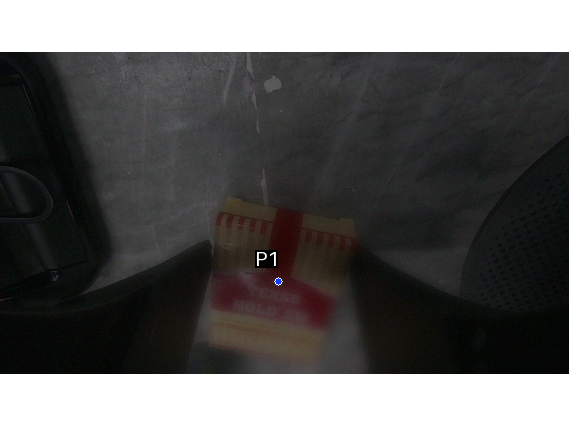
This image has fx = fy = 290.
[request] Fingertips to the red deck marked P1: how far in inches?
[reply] roughly 0.7 in
